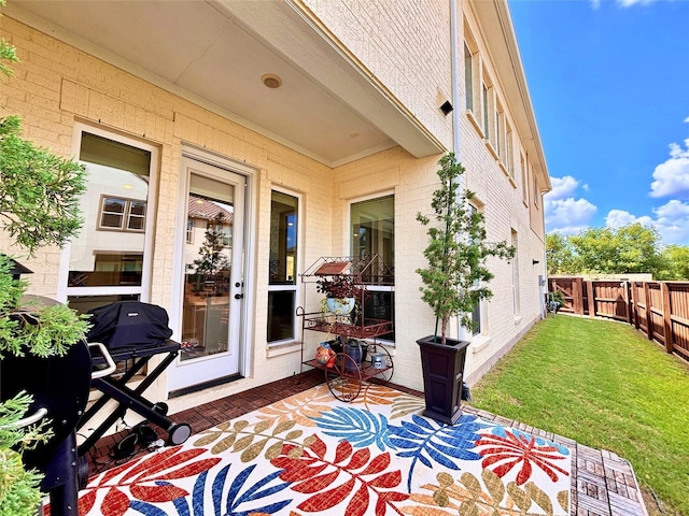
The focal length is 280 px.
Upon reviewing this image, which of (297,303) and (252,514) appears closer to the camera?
(252,514)

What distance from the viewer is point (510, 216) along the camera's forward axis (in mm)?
6578

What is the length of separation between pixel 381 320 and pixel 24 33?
13.9 ft

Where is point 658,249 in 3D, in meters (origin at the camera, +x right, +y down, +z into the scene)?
(25.88, -0.67, 23.00)

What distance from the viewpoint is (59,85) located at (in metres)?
2.15

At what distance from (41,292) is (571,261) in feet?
114

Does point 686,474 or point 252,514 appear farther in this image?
point 686,474

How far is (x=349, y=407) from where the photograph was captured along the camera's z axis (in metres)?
2.93

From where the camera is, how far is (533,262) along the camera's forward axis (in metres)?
9.73

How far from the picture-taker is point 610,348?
596cm

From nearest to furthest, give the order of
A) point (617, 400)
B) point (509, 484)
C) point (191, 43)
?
point (509, 484), point (191, 43), point (617, 400)

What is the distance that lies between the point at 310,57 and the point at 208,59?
109 cm

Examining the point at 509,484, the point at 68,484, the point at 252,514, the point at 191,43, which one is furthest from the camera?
the point at 191,43

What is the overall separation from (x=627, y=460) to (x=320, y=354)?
9.13ft

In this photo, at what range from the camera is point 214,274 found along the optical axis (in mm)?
3291

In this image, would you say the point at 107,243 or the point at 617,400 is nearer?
the point at 107,243

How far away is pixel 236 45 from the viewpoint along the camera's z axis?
7.51 ft

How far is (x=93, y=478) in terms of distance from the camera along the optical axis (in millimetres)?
1863

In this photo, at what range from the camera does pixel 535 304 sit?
974cm

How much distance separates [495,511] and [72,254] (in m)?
3.53

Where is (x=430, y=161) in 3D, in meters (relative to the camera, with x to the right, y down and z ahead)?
(1.09, -1.23, 3.56)

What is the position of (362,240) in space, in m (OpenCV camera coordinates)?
(0.28, -0.28, 4.34)

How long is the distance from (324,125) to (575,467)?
4.05 meters
